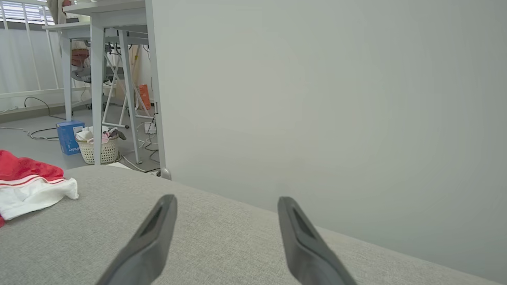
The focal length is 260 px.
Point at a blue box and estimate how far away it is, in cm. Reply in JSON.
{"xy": [69, 127], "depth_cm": 163.5}
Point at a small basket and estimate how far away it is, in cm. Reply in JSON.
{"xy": [108, 147], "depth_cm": 148.1}
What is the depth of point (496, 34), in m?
0.325
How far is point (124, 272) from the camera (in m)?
0.073
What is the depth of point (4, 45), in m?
2.323
